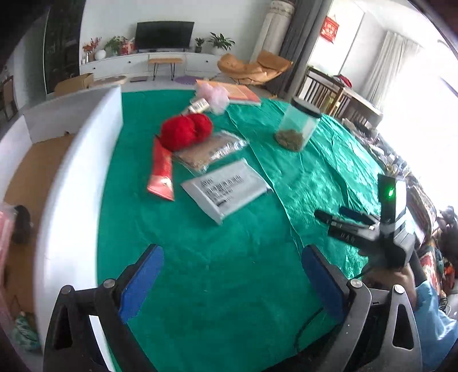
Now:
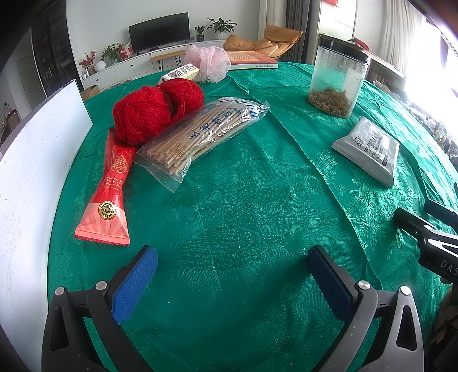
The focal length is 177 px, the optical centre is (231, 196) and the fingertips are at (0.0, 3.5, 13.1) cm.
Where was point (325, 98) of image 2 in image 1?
[286, 137]
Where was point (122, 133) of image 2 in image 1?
[170, 143]
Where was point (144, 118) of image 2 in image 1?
[184, 137]
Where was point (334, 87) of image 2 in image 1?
[295, 130]
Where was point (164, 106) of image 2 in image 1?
[194, 132]
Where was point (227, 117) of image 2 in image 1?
[227, 146]
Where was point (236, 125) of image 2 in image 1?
[231, 151]
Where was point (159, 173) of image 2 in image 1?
[190, 168]
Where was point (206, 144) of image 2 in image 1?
[216, 159]
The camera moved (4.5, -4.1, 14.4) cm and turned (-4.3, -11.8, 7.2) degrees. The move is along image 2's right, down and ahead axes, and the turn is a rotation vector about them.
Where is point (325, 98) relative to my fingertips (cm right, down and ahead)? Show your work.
In image 1: (286, 137)
Lens distortion: too large to triangulate
Estimated depth ~ 21.2 cm
Right of the camera ~ 14.4 cm
Down from the camera ~ -15.0 cm
From the fingertips = (right, down, depth) - fingertips = (14.4, -15.0, 21.2) - (0.0, 3.5, 13.1) = (14.4, -18.5, 8.1) cm
Is that point where the fingertips would close? no
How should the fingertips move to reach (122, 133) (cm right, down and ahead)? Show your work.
In image 1: (170, 143)
Lens distortion: too large to triangulate
Estimated depth ~ 13.6 cm
Right of the camera ~ -10.4 cm
Down from the camera ~ -6.0 cm
From the fingertips = (right, down, depth) - fingertips = (-10.4, -6.0, 13.6) - (0.0, 3.5, 13.1) = (-10.4, -9.5, 0.5) cm
Is that point where the fingertips would close? no
